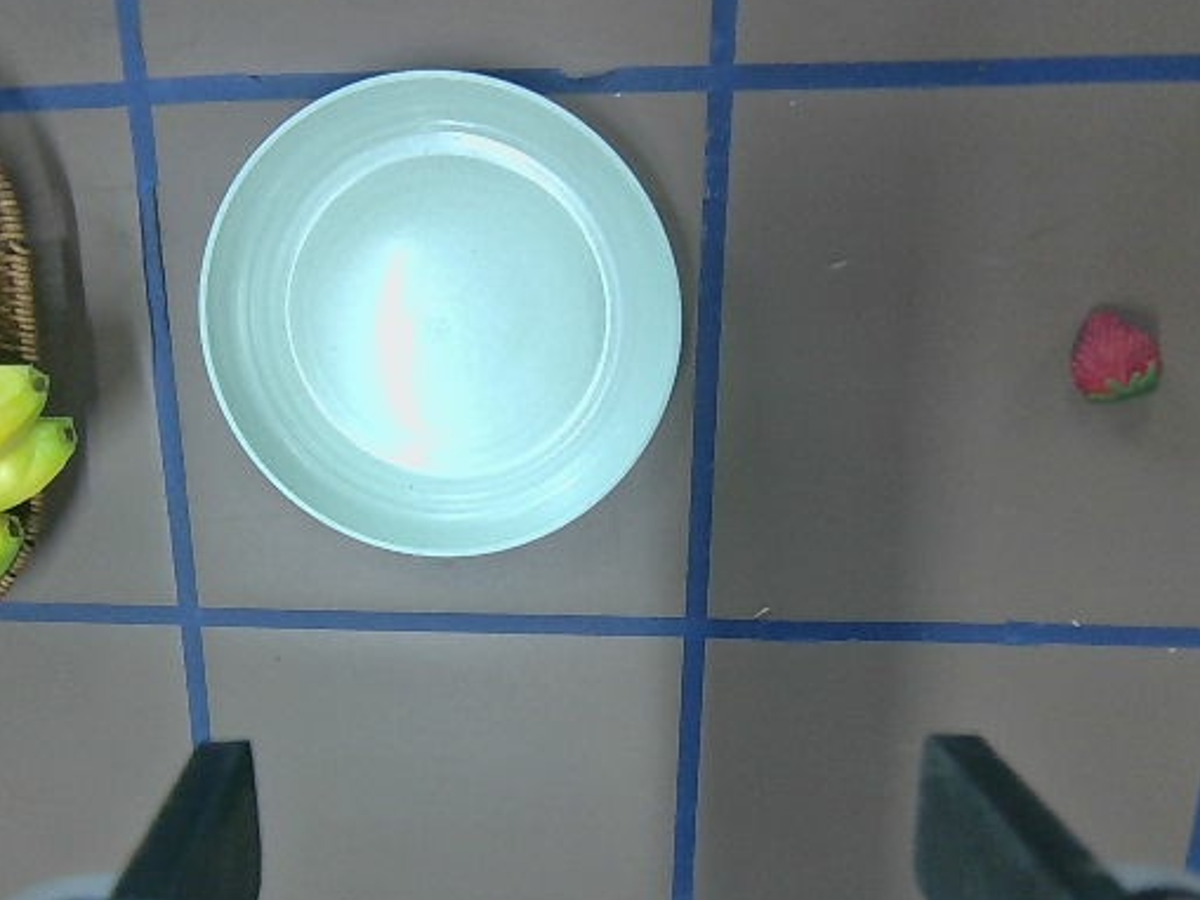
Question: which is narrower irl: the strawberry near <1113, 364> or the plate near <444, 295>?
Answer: the strawberry

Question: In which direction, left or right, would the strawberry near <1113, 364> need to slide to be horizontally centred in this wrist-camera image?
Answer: left

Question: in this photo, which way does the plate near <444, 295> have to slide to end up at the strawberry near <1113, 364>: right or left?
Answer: right

